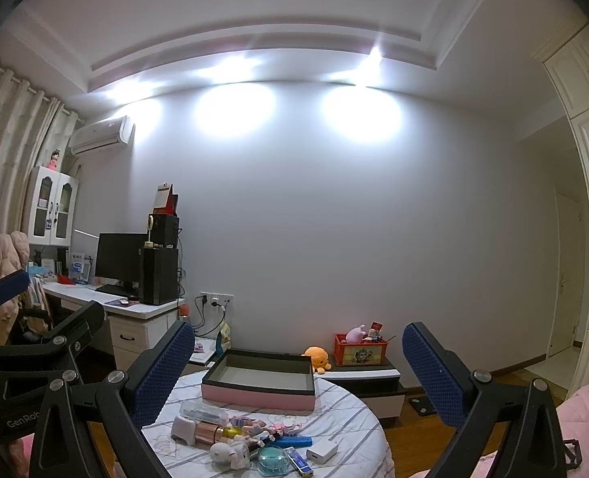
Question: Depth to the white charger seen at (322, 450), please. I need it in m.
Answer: 0.32 metres

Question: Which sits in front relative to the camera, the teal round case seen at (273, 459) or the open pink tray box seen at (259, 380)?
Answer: the teal round case

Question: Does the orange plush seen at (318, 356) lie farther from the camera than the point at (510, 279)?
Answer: no

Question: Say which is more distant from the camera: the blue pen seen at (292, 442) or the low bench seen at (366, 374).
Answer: the low bench

